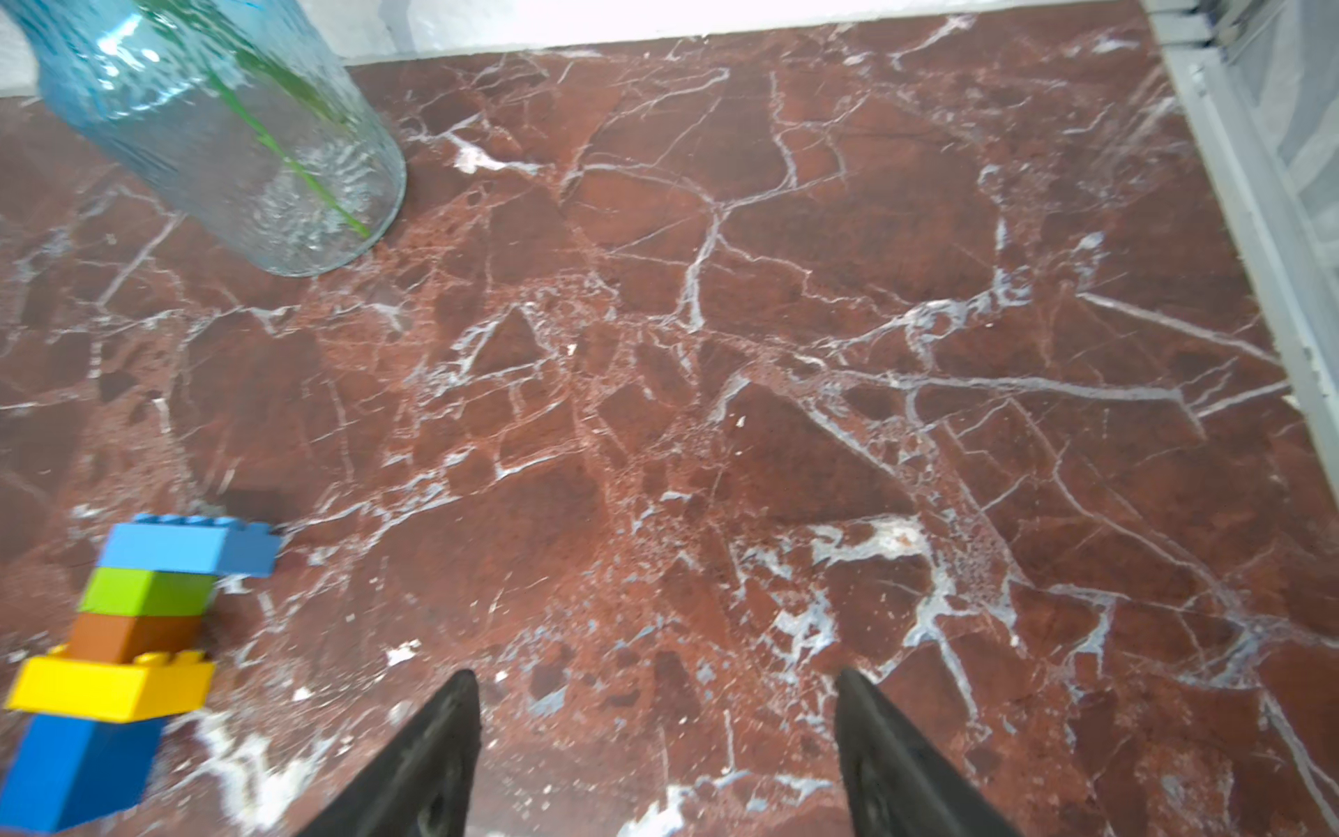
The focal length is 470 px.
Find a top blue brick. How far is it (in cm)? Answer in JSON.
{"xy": [164, 545], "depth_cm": 22.8}
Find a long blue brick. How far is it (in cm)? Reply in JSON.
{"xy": [104, 771], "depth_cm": 20.8}
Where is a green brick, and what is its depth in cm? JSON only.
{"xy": [123, 591], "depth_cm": 22.4}
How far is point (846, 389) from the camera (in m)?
0.24
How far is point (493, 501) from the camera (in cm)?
24.6
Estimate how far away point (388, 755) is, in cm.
7.1
